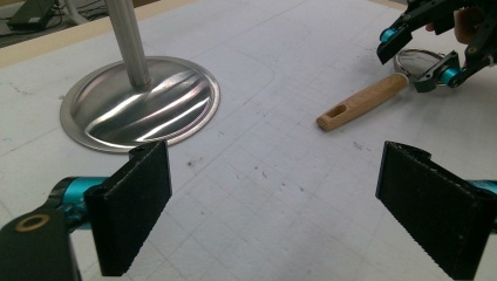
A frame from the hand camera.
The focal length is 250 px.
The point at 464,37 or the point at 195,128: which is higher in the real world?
the point at 464,37
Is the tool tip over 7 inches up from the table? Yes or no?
no
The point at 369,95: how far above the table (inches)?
0.6 inches
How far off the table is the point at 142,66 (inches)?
1.4 inches
